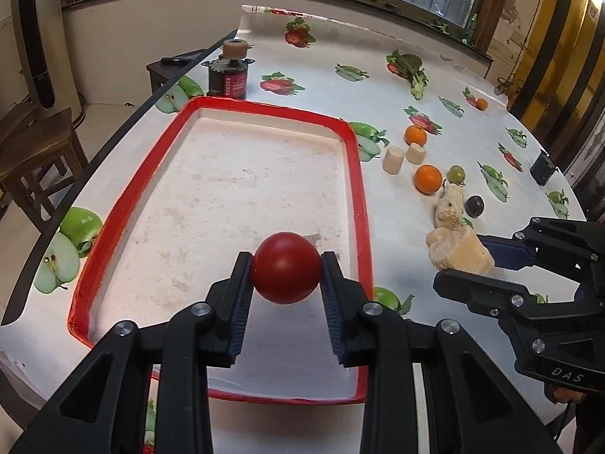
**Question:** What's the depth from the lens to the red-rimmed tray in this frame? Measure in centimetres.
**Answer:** Depth: 29.9 centimetres.

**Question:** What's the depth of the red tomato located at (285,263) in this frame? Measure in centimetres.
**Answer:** Depth: 10.4 centimetres.

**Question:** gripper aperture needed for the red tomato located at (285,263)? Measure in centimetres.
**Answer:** I'd put it at 3.0 centimetres.

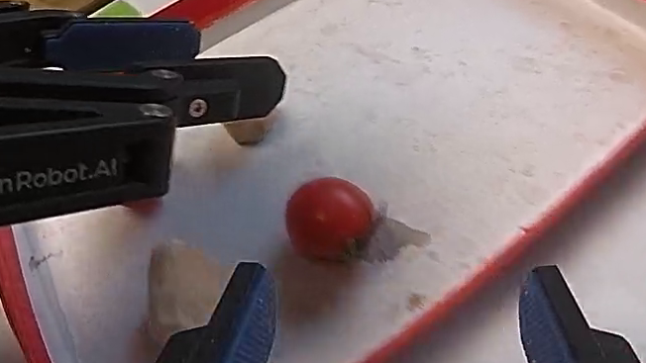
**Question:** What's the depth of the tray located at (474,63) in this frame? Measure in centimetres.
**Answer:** Depth: 27.7 centimetres.

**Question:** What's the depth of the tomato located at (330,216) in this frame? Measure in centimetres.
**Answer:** Depth: 20.1 centimetres.

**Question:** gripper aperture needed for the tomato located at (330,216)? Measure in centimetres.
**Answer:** I'd put it at 3.2 centimetres.

